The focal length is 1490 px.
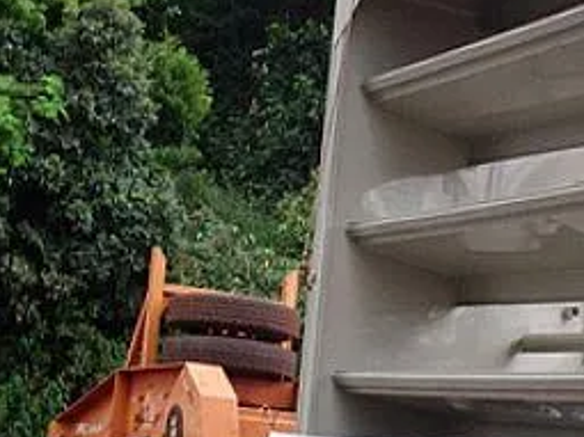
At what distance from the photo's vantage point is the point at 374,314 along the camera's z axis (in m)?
7.75

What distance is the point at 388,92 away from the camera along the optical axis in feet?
25.0

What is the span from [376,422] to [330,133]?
151 centimetres

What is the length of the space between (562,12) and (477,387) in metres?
1.79

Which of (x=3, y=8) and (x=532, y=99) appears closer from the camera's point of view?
(x=532, y=99)

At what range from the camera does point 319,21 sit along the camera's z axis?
91.2 feet

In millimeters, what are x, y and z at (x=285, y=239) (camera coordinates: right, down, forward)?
(-96, 292, 21060)

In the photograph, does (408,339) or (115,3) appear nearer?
(408,339)

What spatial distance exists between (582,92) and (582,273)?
0.92 metres

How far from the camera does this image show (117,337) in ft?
63.8

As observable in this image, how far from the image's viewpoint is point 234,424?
960cm

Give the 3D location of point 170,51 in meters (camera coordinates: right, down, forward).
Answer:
(-1.82, -2.50, 22.56)

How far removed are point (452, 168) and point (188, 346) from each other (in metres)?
3.45

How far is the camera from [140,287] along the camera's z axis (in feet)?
63.2

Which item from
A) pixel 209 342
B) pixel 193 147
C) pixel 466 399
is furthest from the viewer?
pixel 193 147

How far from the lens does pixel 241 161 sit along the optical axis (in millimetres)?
25338

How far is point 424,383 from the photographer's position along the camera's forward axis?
6.93 meters

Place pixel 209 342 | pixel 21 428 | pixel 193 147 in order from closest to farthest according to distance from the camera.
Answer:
pixel 209 342 < pixel 21 428 < pixel 193 147

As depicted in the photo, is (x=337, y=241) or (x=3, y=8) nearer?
(x=337, y=241)

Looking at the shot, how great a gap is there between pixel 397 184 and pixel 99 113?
1183cm

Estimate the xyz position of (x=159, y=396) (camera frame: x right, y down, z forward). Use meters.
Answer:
(-0.96, 1.29, 10.80)

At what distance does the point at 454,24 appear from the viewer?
8.08 meters

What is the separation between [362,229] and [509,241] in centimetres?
89
